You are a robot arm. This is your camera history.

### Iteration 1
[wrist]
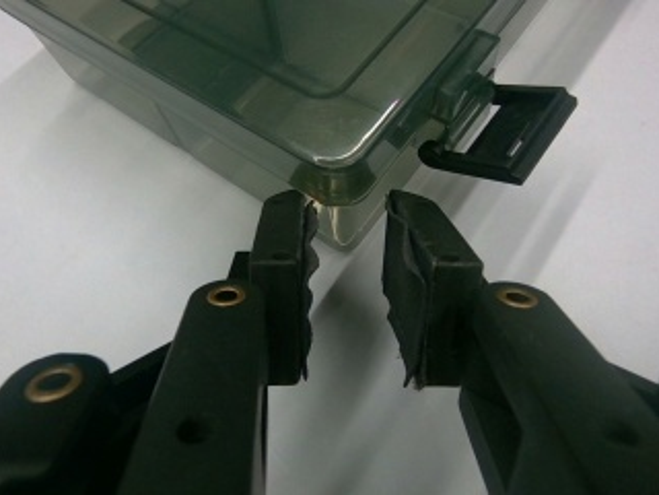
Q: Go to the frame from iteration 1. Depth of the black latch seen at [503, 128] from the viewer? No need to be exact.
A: About 10 cm

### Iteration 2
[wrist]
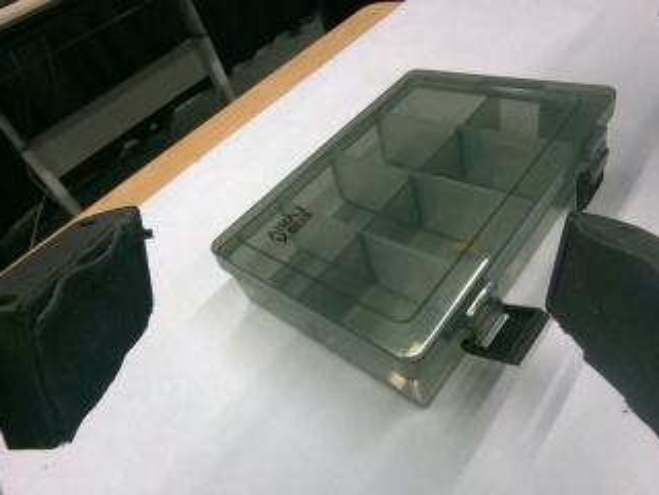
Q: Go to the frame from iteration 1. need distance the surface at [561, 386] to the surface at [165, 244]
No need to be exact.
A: About 11 cm
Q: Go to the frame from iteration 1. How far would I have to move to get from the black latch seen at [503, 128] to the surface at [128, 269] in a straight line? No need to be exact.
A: About 11 cm
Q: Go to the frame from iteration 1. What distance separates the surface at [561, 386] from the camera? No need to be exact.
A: About 6 cm
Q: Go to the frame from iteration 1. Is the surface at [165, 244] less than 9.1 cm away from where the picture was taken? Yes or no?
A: No
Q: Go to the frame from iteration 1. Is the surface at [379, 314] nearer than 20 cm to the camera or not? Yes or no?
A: Yes
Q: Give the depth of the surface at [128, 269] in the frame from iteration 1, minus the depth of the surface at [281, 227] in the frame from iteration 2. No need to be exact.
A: -11 cm
